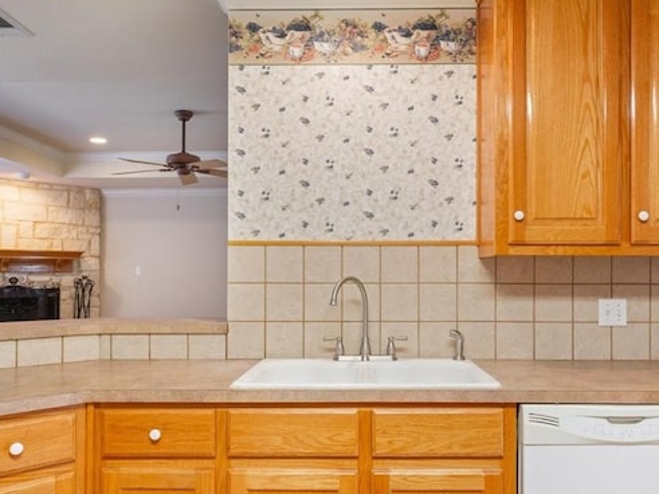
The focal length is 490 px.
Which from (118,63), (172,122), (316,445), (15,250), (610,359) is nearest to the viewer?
(316,445)

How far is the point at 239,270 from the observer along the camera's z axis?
2.05m

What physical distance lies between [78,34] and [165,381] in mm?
1735

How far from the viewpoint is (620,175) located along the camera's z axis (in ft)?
5.34

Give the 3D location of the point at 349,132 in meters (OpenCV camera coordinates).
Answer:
(0.09, -0.47, 2.04)

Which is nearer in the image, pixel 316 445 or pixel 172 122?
pixel 316 445

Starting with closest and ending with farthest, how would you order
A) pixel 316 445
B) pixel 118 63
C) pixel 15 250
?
pixel 316 445 → pixel 118 63 → pixel 15 250

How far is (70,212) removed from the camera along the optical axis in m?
6.16

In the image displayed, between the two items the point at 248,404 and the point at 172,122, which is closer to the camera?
the point at 248,404

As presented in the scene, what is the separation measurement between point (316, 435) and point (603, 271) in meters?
1.33

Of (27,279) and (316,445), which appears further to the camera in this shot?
(27,279)

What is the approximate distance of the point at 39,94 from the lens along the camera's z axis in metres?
3.95

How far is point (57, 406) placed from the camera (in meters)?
1.44

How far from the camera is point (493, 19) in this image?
5.67 feet

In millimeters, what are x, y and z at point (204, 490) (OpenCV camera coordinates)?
(-364, 715, 1453)

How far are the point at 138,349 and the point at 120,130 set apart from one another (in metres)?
3.52

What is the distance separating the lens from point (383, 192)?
2.02 meters

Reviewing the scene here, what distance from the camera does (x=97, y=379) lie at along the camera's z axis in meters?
1.63

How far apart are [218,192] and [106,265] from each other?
1693 mm

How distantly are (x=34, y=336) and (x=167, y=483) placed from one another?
2.83ft

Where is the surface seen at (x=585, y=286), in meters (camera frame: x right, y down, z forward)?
(1.05, 0.16, 1.93)

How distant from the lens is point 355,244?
6.63 ft

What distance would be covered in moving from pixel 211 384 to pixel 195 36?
166 cm
